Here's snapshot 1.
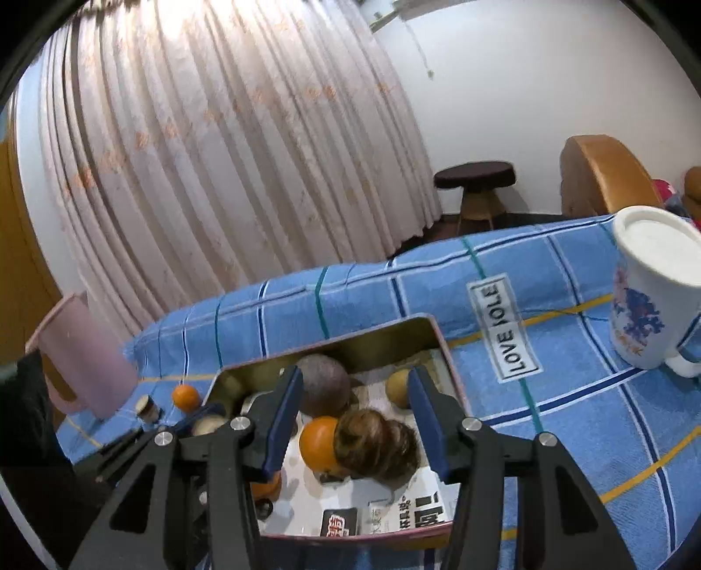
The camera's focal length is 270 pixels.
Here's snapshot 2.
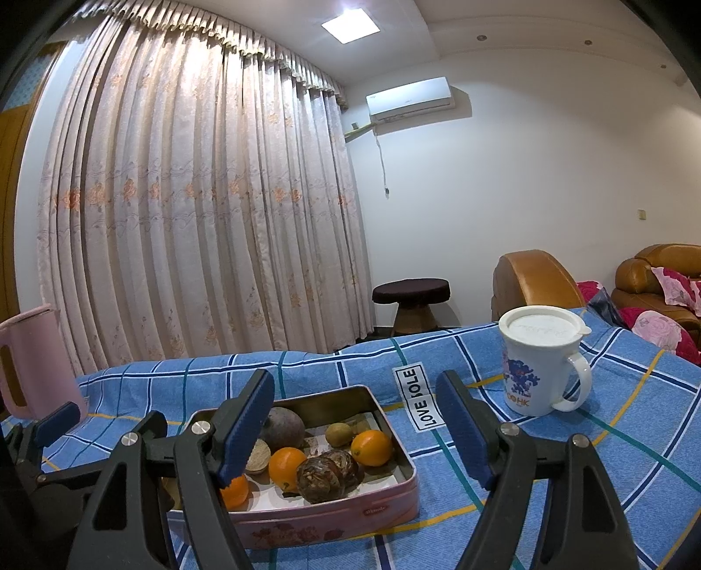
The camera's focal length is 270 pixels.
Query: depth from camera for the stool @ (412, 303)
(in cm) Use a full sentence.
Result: The stool @ (412, 303) lies at roughly 194.4 centimetres from the camera.
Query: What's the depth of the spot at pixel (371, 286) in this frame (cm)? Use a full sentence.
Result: The camera is separated from the spot at pixel (371, 286) by 259.4 centimetres.
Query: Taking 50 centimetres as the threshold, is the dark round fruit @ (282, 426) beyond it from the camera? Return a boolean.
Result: false
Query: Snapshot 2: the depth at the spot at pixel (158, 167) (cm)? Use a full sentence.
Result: Along the camera's viewing axis, the spot at pixel (158, 167) is 87.6 centimetres out.
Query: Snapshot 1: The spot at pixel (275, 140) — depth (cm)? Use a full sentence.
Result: The spot at pixel (275, 140) is at a depth of 107.6 centimetres.
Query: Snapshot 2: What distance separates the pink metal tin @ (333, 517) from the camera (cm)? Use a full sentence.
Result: In camera coordinates, the pink metal tin @ (333, 517) has a depth of 13.1 centimetres.
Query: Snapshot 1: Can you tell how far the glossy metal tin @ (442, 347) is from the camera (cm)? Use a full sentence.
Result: The glossy metal tin @ (442, 347) is at a depth of 16.3 centimetres.
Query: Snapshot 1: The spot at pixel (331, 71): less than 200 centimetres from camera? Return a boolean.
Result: true
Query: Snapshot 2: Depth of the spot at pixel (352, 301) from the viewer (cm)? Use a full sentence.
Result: The range from the camera to the spot at pixel (352, 301) is 234.9 centimetres.
